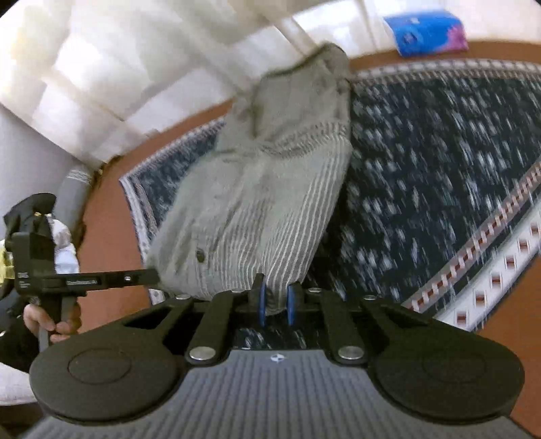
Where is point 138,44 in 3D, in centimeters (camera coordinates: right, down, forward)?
(-30.4, -40.1, 38.2)

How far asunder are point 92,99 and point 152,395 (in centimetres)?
84.6

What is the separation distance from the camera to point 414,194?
216mm

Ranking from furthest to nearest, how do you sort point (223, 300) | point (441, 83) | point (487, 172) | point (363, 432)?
point (441, 83) > point (487, 172) > point (223, 300) > point (363, 432)

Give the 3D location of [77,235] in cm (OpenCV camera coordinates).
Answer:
(-68.6, 3.0, 66.6)

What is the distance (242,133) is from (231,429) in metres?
0.385

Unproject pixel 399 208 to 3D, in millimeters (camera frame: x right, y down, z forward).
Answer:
(116, -17, 220)

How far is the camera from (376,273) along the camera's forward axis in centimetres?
20.6

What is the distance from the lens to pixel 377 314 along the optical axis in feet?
0.248

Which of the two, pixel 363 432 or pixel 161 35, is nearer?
pixel 363 432

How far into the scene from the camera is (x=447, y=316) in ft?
0.514

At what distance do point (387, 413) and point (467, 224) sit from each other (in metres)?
0.207

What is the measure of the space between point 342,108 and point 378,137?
0.068 metres

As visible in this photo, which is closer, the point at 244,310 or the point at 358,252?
the point at 244,310

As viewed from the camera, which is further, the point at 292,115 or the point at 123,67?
the point at 123,67

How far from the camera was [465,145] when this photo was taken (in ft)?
0.669

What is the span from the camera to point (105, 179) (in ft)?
2.609

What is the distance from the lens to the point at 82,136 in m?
0.717

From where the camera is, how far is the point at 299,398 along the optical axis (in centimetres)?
4.3

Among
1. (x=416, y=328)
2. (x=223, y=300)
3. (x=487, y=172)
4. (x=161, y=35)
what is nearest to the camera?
(x=416, y=328)

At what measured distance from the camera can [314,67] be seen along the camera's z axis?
1.162ft

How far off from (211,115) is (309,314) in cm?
55.2

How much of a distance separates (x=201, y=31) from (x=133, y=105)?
340 millimetres
